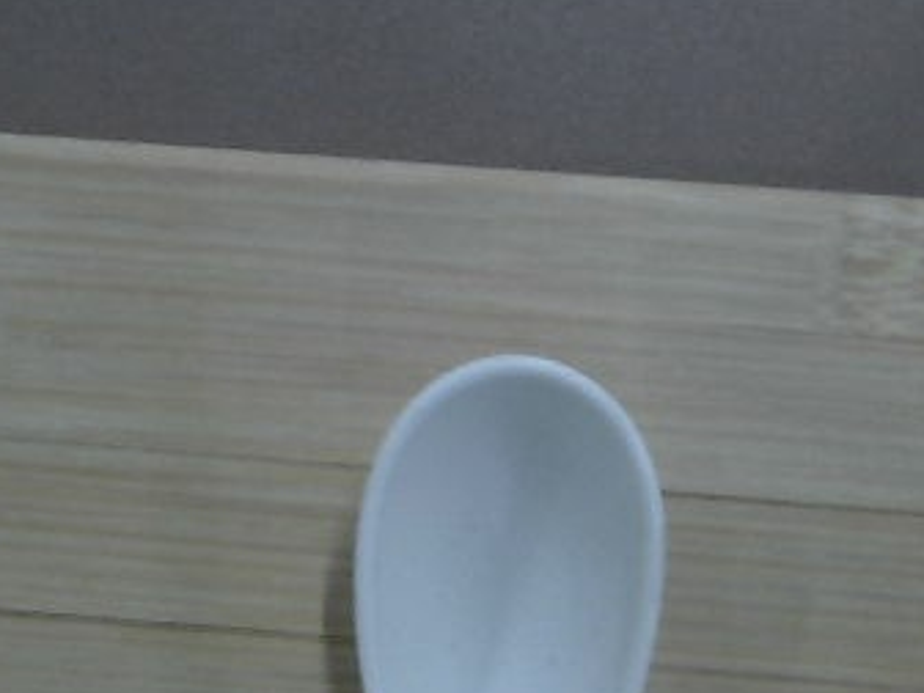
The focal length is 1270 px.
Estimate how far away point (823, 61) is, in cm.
18.3
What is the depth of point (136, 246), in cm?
17.3
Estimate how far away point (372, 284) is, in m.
0.172
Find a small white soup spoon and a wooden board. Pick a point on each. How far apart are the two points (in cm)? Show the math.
Small white soup spoon: at (507, 584), depth ≈ 16.2 cm
Wooden board: at (89, 391), depth ≈ 17.2 cm
Difference across the image ≈ 6.0 cm
Depth difference = 17.2 - 16.2 = 1.0 cm
Distance = √(difference across the image² + depth difference²) = √(6.0² + 1.0²) = 6.1 cm
